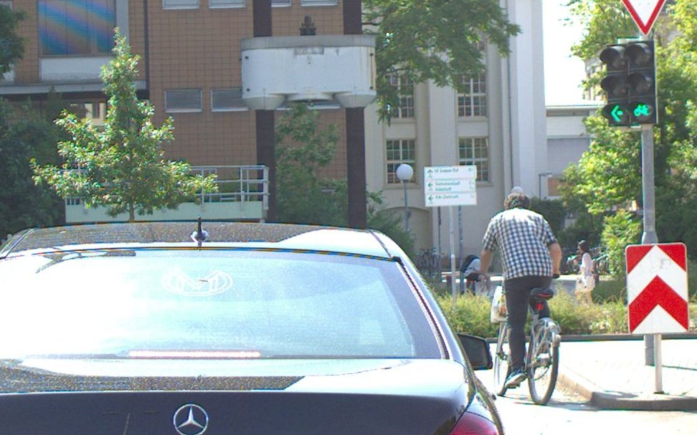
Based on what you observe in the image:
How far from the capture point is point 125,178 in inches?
1931

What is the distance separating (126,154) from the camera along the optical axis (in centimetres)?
4802

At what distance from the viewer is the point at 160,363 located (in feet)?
20.8

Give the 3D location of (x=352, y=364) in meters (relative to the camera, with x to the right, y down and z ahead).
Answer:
(0.01, 0.39, 6.49)

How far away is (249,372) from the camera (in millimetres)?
6407

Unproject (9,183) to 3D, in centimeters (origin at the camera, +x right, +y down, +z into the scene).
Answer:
(-848, -84, 6130)

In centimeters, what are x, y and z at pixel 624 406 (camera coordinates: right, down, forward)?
(231, 157, 2064)

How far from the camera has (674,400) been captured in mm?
20423

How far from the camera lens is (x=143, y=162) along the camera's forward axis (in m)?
48.1

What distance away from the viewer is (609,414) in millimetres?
20132

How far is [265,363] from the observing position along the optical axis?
643 cm

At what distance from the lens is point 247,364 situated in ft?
21.3
